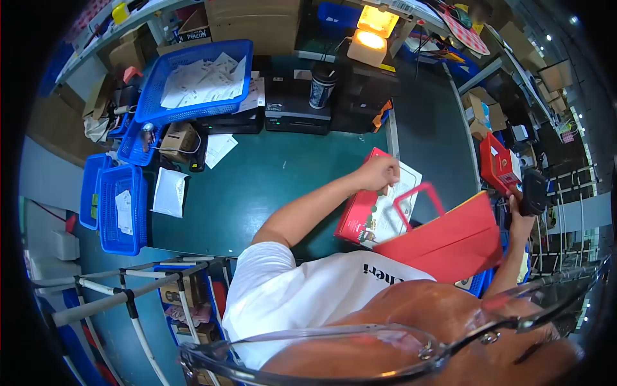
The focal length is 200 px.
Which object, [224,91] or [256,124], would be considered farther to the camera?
[256,124]

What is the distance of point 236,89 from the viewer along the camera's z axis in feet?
1.761

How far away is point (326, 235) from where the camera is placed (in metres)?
0.711

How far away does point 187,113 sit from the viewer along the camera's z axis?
535mm

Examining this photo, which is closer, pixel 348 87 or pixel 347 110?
pixel 348 87

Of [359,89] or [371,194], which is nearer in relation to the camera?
[359,89]

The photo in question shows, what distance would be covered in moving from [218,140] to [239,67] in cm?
31.0

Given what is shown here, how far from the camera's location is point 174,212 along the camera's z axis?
0.610 m

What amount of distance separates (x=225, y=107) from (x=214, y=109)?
4.1cm

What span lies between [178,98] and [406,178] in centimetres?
92.5

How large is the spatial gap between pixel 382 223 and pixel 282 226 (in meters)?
0.375

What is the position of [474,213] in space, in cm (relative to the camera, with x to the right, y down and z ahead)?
(36.5, 3.6, 38.1)

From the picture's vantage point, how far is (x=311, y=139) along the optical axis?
0.786 m

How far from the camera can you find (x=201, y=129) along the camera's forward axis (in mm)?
659

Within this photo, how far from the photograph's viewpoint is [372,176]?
1.311 feet

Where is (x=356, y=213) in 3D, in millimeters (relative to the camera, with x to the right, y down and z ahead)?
(105, 49, 644)

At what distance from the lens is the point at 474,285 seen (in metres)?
0.695

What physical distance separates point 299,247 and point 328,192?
35.9cm

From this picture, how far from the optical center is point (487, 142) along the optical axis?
909 mm

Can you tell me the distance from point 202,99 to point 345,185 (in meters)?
0.566

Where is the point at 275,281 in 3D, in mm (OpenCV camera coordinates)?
(-58, 100, 218)
